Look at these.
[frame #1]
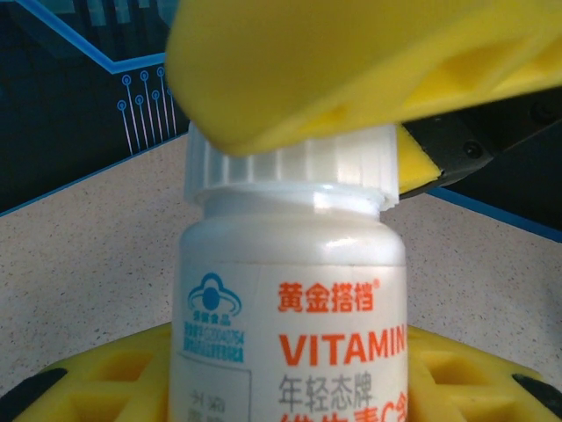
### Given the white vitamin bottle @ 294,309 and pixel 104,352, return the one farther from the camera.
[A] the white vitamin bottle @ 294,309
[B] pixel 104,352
B

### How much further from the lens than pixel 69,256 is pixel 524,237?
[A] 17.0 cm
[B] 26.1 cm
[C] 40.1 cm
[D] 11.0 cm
D

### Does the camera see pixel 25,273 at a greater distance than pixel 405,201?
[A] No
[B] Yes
A

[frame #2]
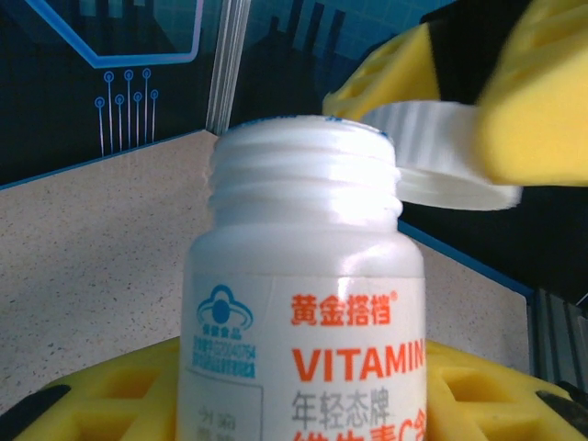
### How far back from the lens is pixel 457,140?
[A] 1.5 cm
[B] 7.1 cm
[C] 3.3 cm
B

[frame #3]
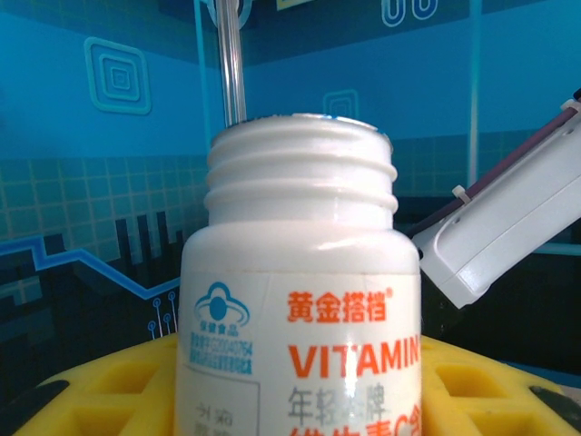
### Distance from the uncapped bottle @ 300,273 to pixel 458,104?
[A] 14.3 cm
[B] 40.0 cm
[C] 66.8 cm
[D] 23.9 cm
C

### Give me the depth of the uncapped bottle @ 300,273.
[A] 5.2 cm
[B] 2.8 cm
A

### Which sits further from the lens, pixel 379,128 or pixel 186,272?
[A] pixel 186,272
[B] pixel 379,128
B

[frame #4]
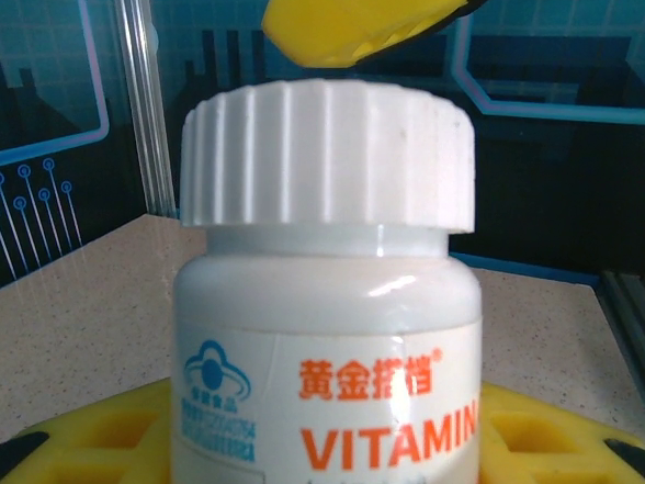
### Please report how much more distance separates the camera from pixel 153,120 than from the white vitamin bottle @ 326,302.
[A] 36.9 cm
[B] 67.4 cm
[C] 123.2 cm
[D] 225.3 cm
B

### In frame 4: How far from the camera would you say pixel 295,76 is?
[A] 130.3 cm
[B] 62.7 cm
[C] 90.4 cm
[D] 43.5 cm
B

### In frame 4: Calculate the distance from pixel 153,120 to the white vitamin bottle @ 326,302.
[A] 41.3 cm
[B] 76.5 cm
B

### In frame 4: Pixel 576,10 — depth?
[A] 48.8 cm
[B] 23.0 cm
A

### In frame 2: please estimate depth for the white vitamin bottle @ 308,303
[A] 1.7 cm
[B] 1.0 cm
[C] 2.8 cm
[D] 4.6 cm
D

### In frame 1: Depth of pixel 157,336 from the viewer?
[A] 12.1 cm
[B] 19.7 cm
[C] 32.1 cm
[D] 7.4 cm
D

